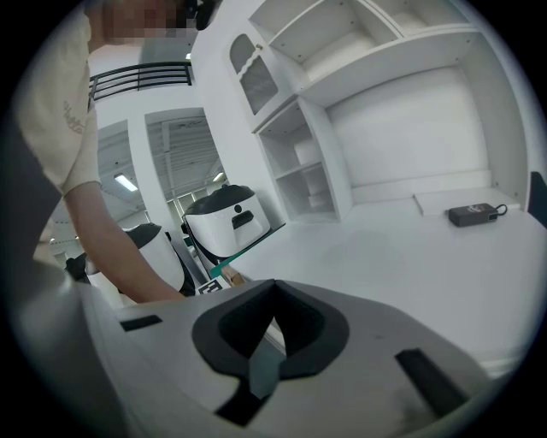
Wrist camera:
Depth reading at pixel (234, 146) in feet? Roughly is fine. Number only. 4
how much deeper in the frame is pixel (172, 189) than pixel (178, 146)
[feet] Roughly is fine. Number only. 7
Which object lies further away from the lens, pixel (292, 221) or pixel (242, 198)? pixel (242, 198)
